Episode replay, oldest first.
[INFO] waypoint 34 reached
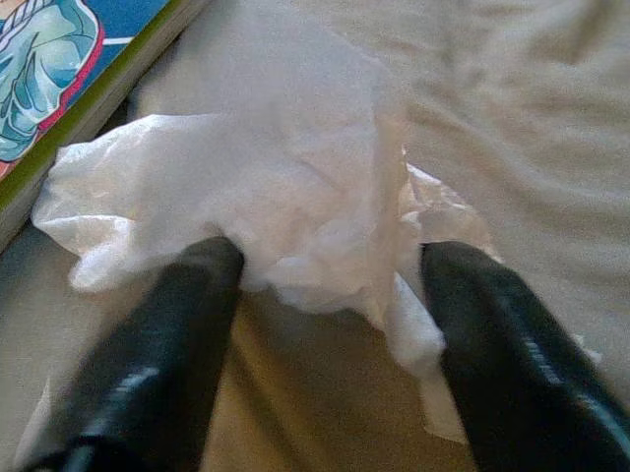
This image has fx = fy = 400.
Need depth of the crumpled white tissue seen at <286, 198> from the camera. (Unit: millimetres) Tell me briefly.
97 millimeters from the camera.

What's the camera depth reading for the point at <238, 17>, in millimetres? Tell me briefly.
Roughly 134 millimeters.

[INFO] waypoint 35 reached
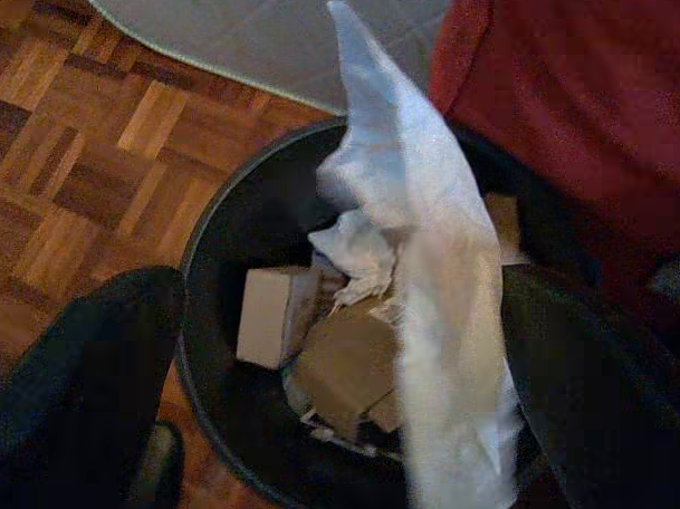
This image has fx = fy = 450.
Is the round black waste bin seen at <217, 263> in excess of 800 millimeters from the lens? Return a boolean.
false

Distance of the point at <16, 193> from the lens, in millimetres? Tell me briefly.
Estimated at 681 millimeters.

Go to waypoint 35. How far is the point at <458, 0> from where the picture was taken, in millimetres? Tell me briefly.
The camera is 259 millimeters from the point at <458, 0>.

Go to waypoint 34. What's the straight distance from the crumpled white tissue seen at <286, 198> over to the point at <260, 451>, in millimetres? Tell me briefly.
Roughly 60 millimeters.

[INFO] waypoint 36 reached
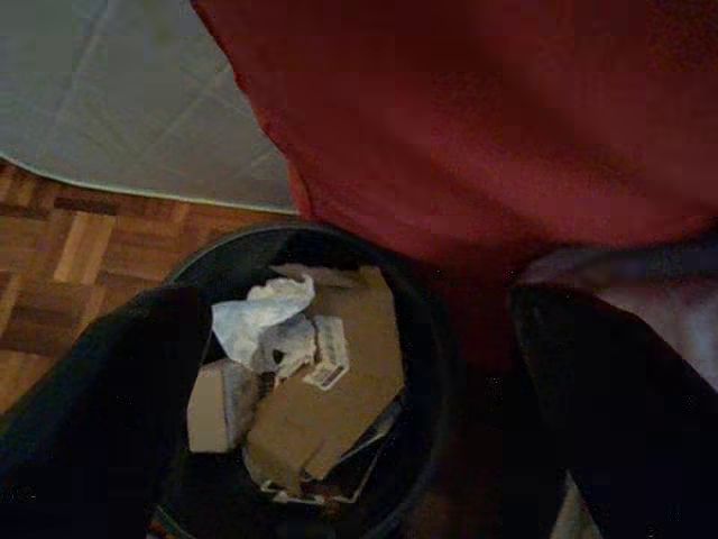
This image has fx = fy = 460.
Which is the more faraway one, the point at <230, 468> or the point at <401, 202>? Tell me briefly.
The point at <230, 468> lies farther out.

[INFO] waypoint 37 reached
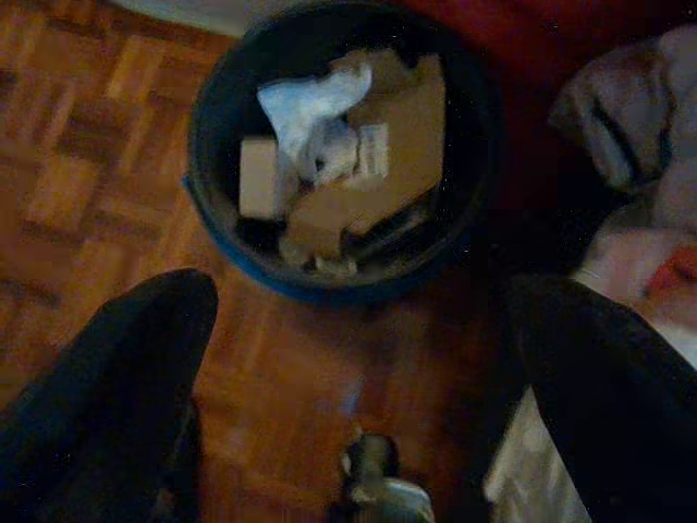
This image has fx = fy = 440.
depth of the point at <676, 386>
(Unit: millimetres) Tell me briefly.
About 60 millimeters.

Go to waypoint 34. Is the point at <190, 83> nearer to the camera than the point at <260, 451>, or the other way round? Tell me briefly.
Closer: the point at <260, 451>

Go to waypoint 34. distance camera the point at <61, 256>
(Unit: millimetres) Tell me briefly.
It's roughly 113 millimeters from the lens.

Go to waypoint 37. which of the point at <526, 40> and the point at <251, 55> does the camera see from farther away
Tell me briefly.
The point at <251, 55> lies farther out.

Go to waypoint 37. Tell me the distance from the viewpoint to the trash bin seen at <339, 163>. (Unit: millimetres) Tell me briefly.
Roughly 562 millimeters.

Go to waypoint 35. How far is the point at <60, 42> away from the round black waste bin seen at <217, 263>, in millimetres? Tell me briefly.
That's roughly 640 millimeters.

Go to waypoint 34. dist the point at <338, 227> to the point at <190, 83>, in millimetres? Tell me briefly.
About 73 millimeters apart.

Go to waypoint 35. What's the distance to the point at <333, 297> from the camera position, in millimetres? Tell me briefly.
Roughly 479 millimeters from the viewpoint.

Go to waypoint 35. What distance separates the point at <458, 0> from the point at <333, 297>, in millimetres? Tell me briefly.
~303 millimeters

